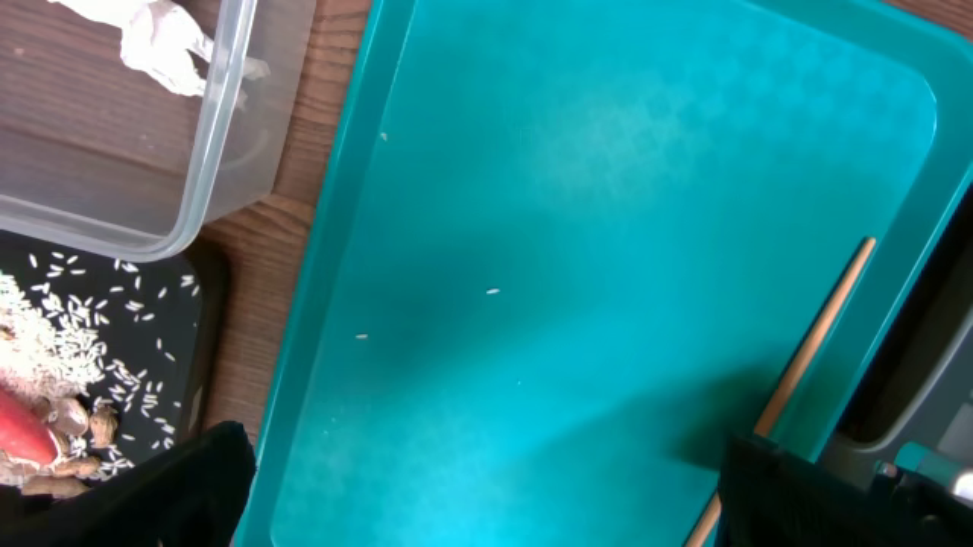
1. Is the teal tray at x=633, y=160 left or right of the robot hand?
Right, judging by the image.
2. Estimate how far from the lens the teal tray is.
Estimated at 25.1 cm.
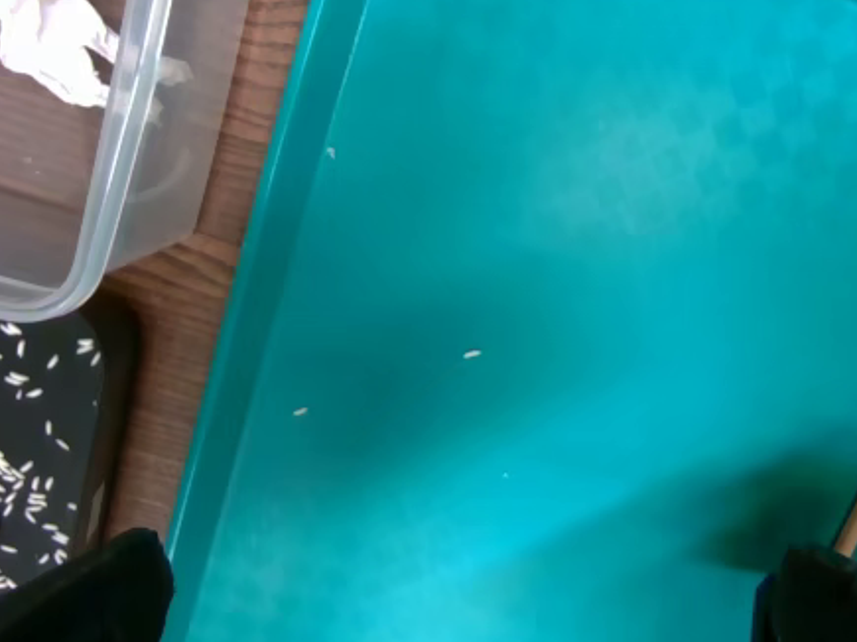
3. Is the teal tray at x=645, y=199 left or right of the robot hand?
Right, judging by the image.
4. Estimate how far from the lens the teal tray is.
Estimated at 25.2 cm.
